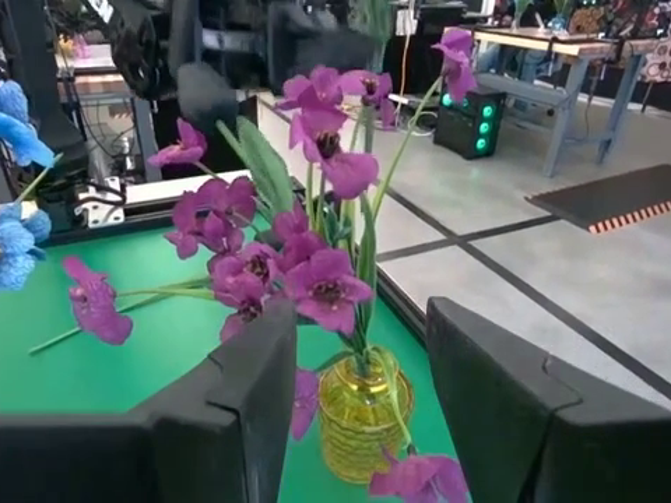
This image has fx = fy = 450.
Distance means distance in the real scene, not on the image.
Give an estimate of the distance between the spot at column 52, row 185 and the spot at column 529, row 270. Roughly is fine. Spell it out.
Two hundred one centimetres.
Estimate the distance from the camera to the spot at column 529, row 270. Roughly is fine. Spell it out.
Two hundred fourteen centimetres.
Of the spot at column 385, row 398 and the spot at column 106, row 235, which lies nearer to the camera?
The spot at column 385, row 398.
